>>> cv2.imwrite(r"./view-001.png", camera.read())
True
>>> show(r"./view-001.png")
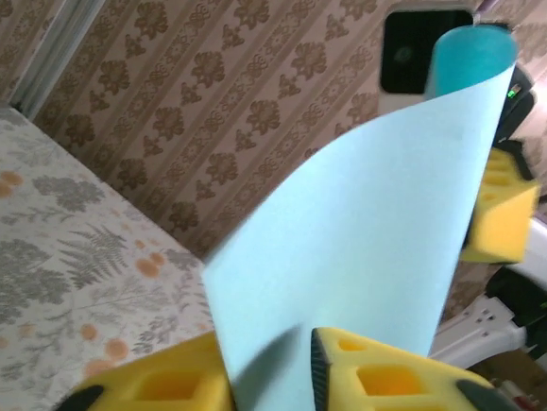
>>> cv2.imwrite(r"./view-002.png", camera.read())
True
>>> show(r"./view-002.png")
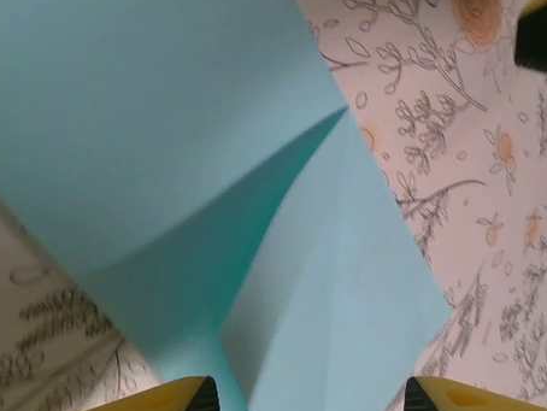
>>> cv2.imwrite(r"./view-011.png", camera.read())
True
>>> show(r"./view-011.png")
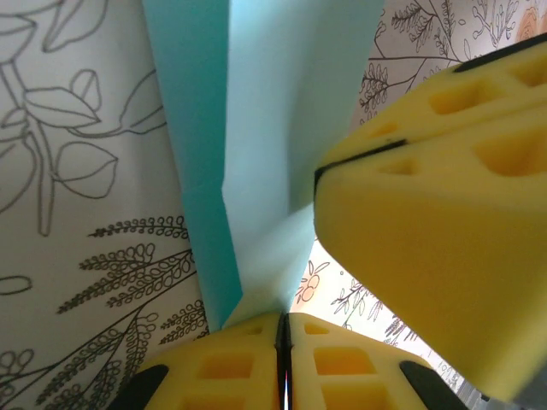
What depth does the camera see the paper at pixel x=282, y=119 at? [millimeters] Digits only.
62
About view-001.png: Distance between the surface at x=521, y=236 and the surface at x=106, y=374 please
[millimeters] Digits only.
150
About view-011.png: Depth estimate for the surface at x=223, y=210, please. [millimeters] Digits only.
63
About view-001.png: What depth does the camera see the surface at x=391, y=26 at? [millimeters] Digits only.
186
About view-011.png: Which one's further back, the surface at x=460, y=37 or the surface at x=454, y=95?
surface at x=460, y=37
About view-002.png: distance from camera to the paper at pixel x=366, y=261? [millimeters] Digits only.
159
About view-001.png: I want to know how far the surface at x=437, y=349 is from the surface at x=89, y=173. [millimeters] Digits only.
658
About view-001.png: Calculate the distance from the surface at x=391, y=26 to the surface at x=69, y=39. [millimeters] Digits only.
730
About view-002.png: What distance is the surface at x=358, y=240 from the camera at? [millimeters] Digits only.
157
